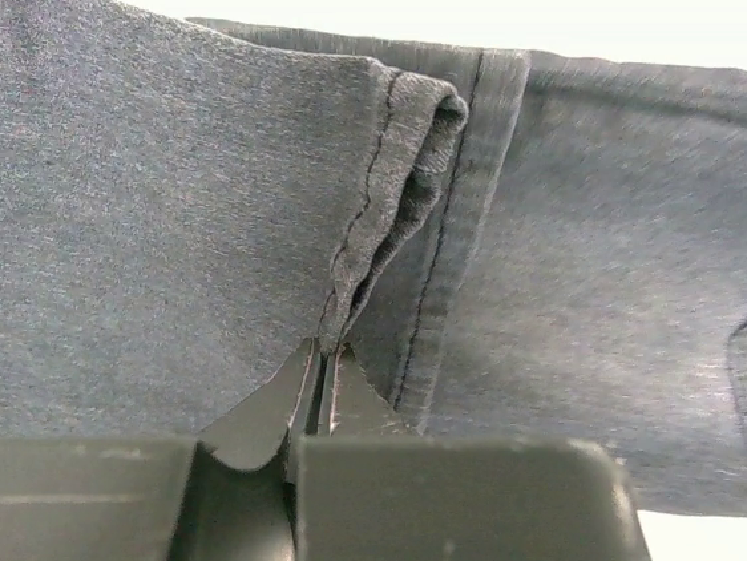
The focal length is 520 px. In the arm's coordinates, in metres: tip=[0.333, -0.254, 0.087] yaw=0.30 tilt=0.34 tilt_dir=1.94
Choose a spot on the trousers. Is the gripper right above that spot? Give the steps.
Trousers: pixel (129, 208)
Going straight down, the gripper lands at: (333, 294)
Offset right in the picture ≈ -0.073 m
Offset up in the picture ≈ 0.024 m
Picture right, in the arm's axes = (cos(yaw), sin(yaw)) = (cos(0.30), sin(0.30)) = (0.955, 0.296)
Picture up, in the arm's axes = (-sin(yaw), cos(yaw)) = (-0.296, 0.955)
Move = offset right × picture right + offset up × picture up = -0.073 × (0.955, 0.296) + 0.024 × (-0.296, 0.955) = (-0.077, 0.001) m
New position = tip + move = (0.333, -0.254) + (-0.077, 0.001) = (0.256, -0.253) m
Distance to move = √((-0.077)² + 0.001²) = 0.077 m
Lined up (within 0.02 m)? 0.077 ≥ 0.02, so no
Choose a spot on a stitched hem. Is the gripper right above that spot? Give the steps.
Stitched hem: pixel (399, 169)
Going straight down, the gripper lands at: (333, 294)
Offset right in the picture ≈ 0.020 m
Offset up in the picture ≈ 0.043 m
Picture right, in the arm's axes = (cos(yaw), sin(yaw)) = (cos(0.30), sin(0.30)) = (0.955, 0.296)
Picture up, in the arm's axes = (-sin(yaw), cos(yaw)) = (-0.296, 0.955)
Move = offset right × picture right + offset up × picture up = 0.020 × (0.955, 0.296) + 0.043 × (-0.296, 0.955) = (0.006, 0.047) m
New position = tip + move = (0.333, -0.254) + (0.006, 0.047) = (0.339, -0.207) m
Distance to move = √(0.006² + 0.047²) = 0.047 m
Lined up (within 0.02 m)? 0.047 ≥ 0.02, so no
